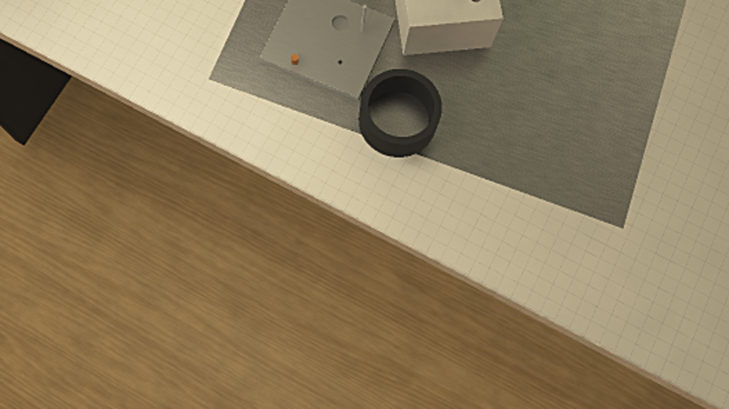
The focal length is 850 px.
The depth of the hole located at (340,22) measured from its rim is 0.8 centimeters.
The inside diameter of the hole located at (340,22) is 2.2 centimeters.
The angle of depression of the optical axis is 75 deg.
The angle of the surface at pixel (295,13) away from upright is 90 deg.
